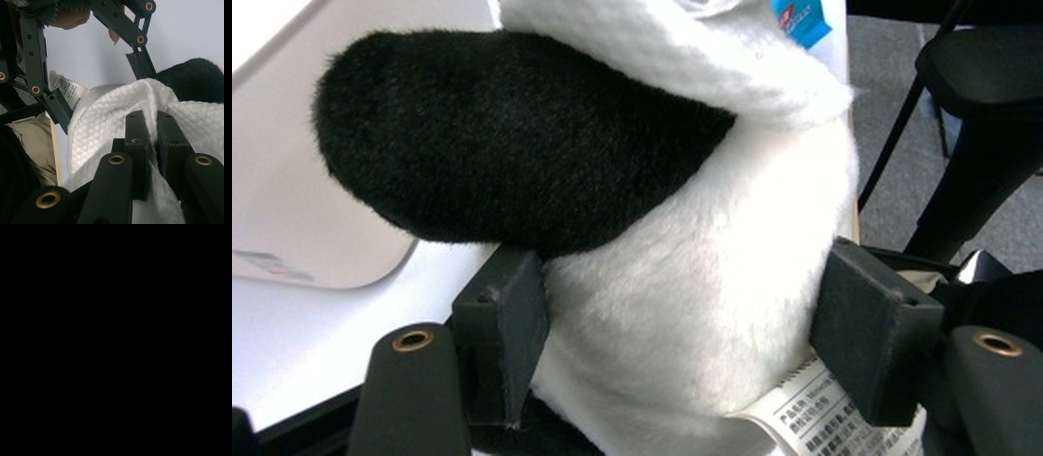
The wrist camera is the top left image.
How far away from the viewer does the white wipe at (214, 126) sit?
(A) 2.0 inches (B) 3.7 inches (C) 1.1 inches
B
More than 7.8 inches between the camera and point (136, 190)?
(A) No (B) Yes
A
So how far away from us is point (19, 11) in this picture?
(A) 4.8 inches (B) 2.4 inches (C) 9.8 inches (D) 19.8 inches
A
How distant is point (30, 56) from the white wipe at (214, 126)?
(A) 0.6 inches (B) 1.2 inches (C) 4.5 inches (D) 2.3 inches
C
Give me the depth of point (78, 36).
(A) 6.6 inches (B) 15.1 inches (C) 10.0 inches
B
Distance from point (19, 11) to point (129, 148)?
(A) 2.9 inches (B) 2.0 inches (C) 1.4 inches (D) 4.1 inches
D
